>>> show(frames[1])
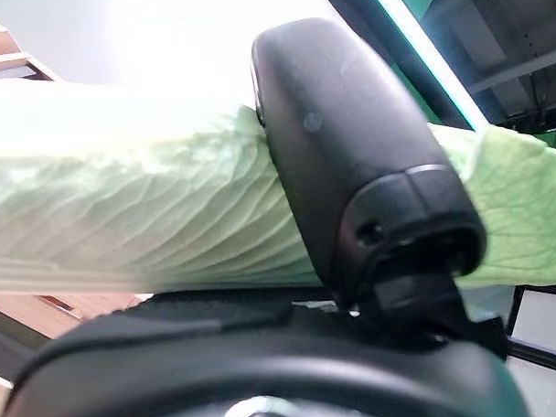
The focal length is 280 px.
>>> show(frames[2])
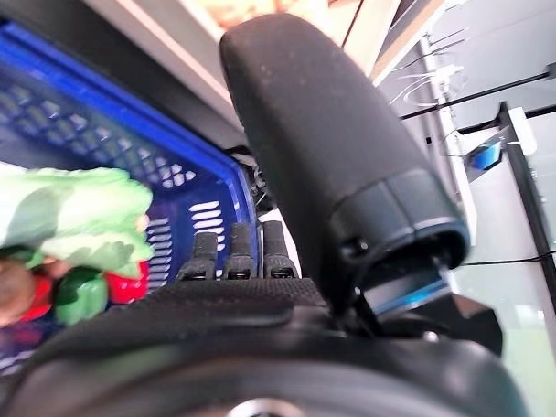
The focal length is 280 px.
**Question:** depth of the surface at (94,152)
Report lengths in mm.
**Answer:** Approx. 361 millimeters

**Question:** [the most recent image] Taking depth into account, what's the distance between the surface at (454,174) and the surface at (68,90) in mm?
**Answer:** Approx. 1365 millimeters

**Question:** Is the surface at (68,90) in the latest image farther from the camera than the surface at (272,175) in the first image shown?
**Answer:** Yes

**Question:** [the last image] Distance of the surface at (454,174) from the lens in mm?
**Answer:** Approx. 1229 millimeters

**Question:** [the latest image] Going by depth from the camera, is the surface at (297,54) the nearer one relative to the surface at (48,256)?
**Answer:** Yes

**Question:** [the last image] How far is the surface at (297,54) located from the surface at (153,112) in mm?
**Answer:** Approx. 318 millimeters

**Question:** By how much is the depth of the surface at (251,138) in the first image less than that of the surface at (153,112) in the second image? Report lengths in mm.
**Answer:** 258 millimeters

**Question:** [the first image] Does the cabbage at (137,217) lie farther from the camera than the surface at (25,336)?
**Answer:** No

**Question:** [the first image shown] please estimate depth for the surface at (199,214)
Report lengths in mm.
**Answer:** Approx. 75 millimeters

